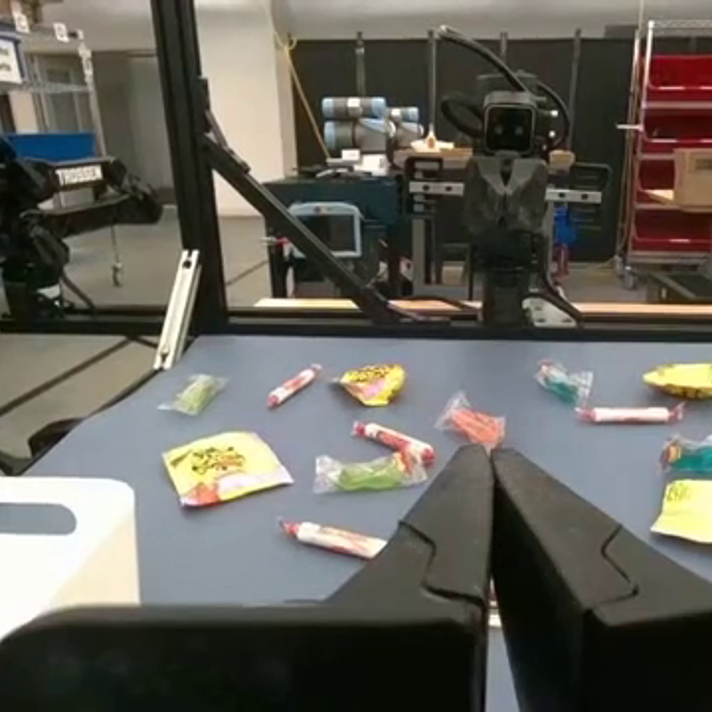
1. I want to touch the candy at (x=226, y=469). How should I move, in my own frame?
left by 15.9 cm / down by 17.9 cm / forward by 30.6 cm
